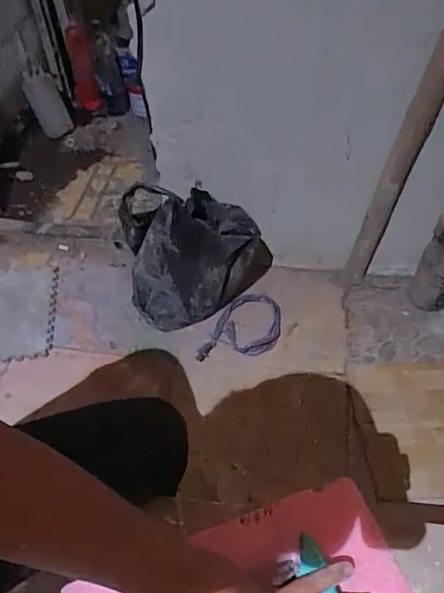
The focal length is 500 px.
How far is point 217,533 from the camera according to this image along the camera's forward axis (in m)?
0.518

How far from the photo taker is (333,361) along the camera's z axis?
3.812 feet

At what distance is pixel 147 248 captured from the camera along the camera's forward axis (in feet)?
3.571

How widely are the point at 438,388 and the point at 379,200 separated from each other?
44.0cm

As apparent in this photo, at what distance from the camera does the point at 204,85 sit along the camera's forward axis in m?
0.947

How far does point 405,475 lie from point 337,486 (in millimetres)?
476

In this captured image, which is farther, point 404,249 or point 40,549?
point 404,249

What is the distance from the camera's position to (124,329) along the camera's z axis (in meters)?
1.234

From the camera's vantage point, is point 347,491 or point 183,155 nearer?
point 347,491

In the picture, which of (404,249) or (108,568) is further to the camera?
(404,249)

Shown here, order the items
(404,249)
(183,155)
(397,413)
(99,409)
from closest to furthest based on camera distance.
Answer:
(99,409)
(397,413)
(183,155)
(404,249)

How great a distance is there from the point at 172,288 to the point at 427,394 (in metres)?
0.618

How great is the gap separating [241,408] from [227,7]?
2.425 feet

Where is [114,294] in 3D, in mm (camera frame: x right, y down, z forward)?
(-276, -4, 1301)

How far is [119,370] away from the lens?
116.4cm

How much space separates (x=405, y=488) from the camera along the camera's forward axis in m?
0.945

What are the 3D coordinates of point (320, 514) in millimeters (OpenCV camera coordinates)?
(109, 240, 532)

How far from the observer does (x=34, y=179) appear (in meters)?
1.588

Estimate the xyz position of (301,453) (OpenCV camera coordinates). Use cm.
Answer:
(16.5, 32.5, 100.7)

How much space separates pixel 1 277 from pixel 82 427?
0.923 m

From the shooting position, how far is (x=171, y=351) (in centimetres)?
117.4

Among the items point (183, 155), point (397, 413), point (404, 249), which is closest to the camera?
point (397, 413)
